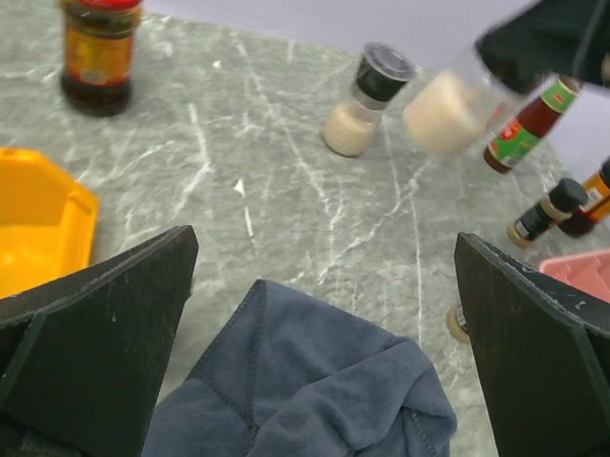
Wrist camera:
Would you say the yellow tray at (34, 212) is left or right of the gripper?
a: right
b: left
b
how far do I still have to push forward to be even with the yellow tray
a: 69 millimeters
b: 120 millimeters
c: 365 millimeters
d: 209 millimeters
b
